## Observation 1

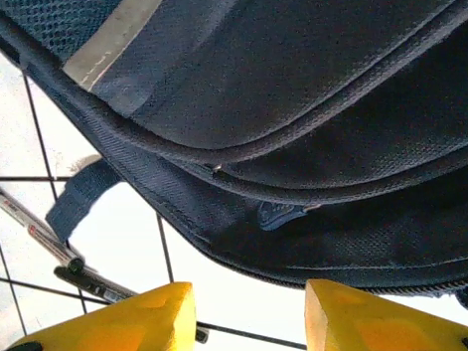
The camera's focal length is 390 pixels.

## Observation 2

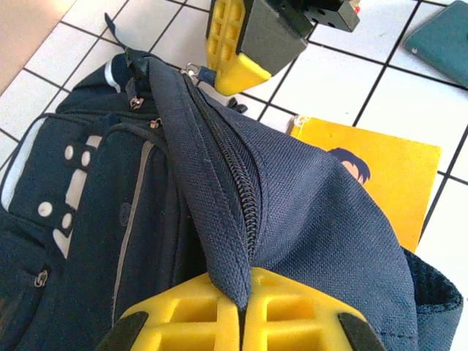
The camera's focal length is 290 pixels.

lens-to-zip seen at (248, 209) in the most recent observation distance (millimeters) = 88
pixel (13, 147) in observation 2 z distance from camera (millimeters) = 415
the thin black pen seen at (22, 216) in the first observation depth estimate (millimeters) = 321
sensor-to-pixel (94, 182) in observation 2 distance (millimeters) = 227
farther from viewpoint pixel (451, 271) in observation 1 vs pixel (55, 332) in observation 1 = pixel (451, 271) in observation 1
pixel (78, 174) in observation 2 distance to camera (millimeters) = 276
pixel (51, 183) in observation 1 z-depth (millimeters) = 297
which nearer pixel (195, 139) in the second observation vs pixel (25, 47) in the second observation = pixel (195, 139) in the second observation
